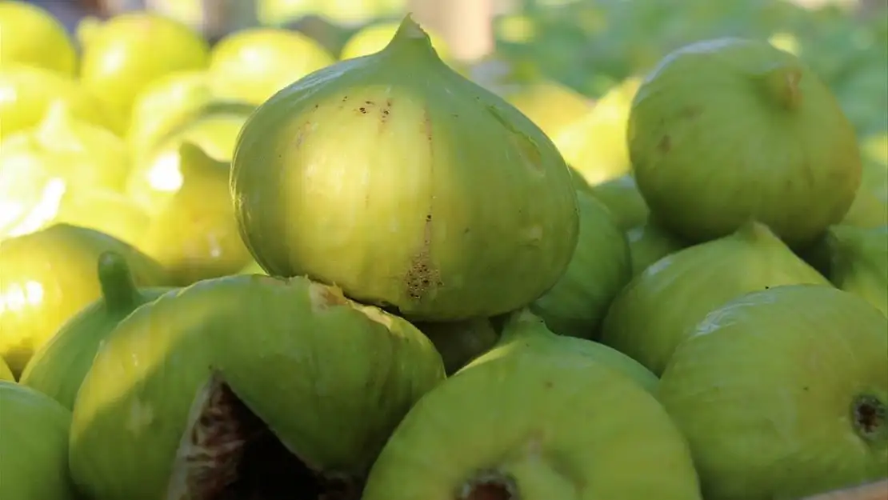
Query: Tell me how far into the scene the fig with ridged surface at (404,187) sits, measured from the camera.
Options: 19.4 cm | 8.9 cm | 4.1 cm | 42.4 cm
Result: 19.4 cm
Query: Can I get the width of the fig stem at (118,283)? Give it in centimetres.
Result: 0.5 cm
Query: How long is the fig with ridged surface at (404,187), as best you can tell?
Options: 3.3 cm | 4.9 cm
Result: 4.9 cm
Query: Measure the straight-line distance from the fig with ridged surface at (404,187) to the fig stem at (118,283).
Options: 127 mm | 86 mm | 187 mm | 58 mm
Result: 58 mm
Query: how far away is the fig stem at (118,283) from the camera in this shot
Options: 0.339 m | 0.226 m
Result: 0.226 m
